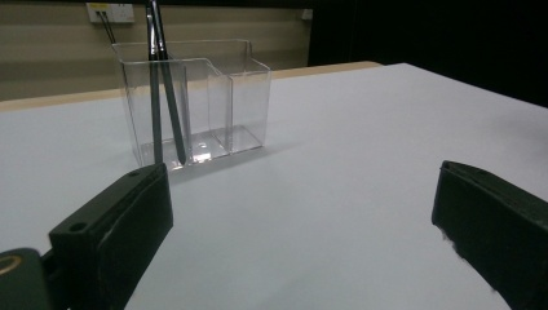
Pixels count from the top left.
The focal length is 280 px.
Can you tell me whether pixel <224, 71> or pixel <80, 13> is closer to the camera? -> The closer one is pixel <224, 71>.
Which of pixel <357, 105> and pixel <252, 288> is at the greater distance from the camera? -> That's pixel <357, 105>.
Compute the depth of pixel <176, 71> in camera coordinates. -> The camera is 21.4 cm from pixel <176, 71>.
Pixel <279, 110> nearer to the lens than pixel <154, 269>? True or false? -> false
